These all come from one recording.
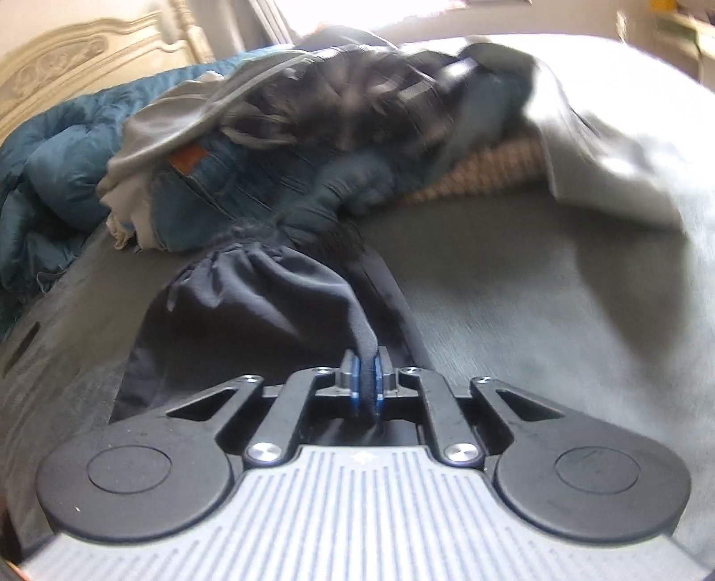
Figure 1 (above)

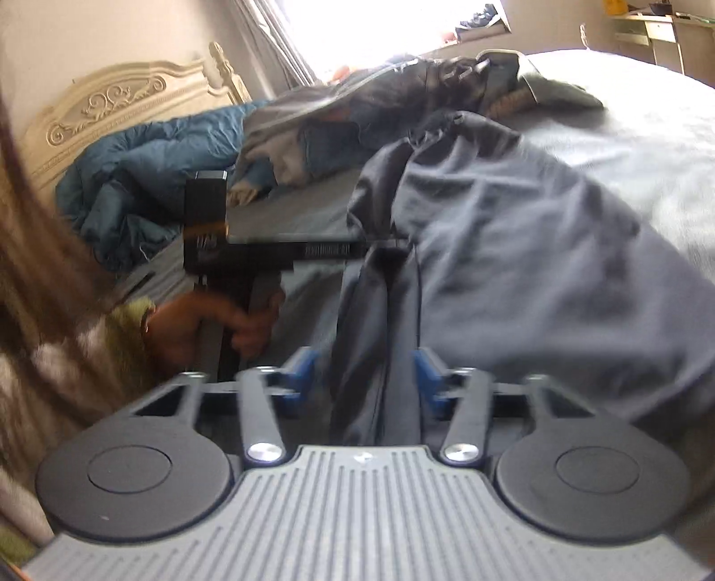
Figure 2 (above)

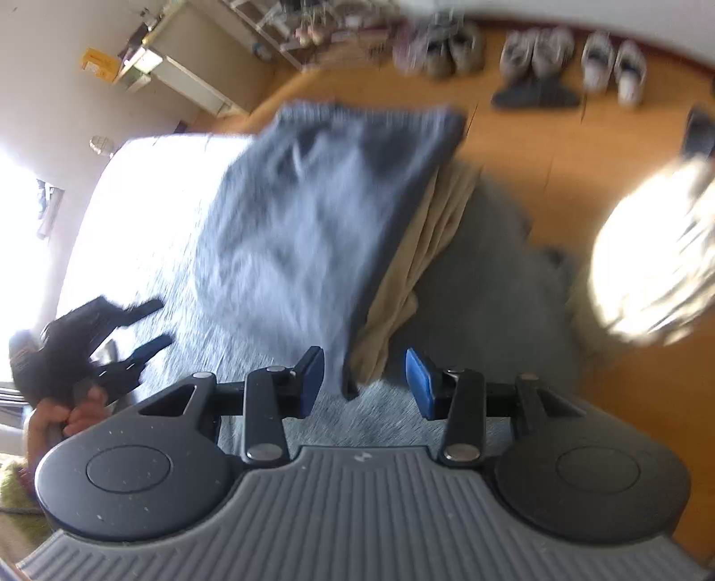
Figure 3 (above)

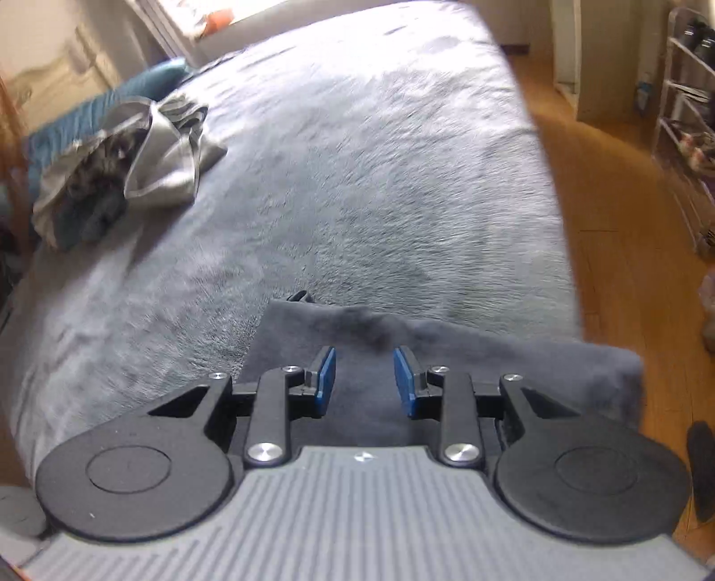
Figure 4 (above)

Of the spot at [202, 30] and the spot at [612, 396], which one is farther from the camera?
spot at [202, 30]
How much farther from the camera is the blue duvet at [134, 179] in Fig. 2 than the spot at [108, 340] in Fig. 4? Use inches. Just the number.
21.3
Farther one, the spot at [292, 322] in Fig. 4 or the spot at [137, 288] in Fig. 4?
spot at [137, 288] in Fig. 4
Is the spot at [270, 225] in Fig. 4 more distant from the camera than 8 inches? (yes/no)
yes
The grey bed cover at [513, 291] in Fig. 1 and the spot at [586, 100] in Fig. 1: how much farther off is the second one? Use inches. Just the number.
6.9
